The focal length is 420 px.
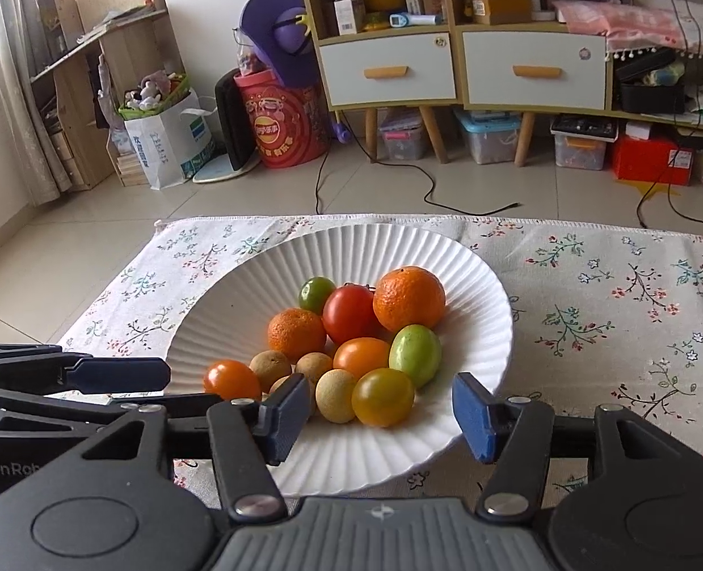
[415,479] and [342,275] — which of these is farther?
[342,275]

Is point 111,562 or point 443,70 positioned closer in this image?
point 111,562

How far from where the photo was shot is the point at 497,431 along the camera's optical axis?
0.089m

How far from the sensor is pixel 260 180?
1.343m

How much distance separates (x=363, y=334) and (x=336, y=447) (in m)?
0.075

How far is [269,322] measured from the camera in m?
0.289

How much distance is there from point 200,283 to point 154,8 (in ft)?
5.378

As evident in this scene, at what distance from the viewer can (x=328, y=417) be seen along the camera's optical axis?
0.211 meters

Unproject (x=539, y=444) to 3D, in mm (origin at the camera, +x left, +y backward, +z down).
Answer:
(-36, -72, 31)

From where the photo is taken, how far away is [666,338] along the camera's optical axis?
0.222m

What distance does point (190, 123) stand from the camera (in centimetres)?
144.6

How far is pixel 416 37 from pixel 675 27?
67.2 centimetres

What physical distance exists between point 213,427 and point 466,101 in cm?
108.9

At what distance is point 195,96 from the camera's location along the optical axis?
1430mm

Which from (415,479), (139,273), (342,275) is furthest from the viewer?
(139,273)

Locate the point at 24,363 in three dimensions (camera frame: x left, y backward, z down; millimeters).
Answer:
(151, -148, 36)

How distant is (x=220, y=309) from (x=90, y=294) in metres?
1.045

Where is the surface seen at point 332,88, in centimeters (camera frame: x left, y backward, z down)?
(6.0, -109.3, -55.1)

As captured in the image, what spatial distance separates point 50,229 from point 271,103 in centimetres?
125.8

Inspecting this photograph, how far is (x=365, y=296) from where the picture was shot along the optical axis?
10.04 inches

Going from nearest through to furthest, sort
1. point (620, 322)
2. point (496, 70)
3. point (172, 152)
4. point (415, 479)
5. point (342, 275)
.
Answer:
point (415, 479) → point (620, 322) → point (342, 275) → point (496, 70) → point (172, 152)

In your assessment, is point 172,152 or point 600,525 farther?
point 172,152

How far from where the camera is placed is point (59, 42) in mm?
1629
